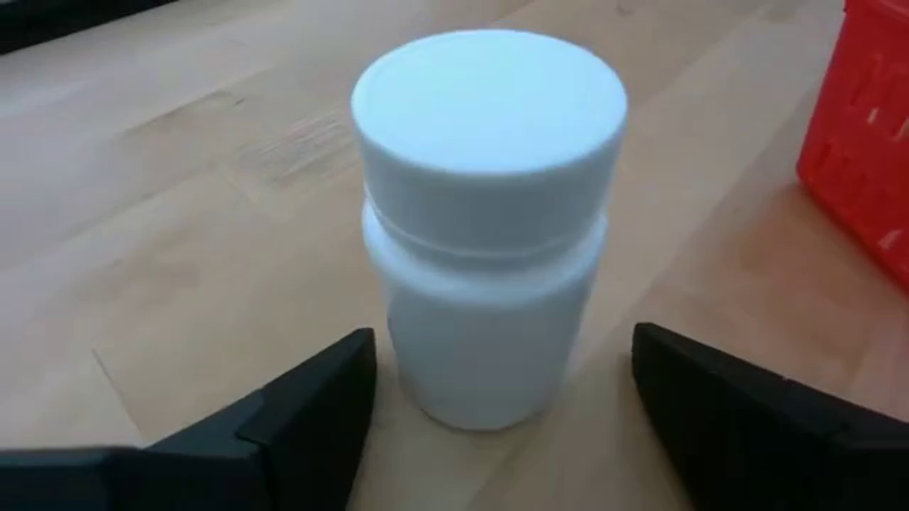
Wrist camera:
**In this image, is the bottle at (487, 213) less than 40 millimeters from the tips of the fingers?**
No

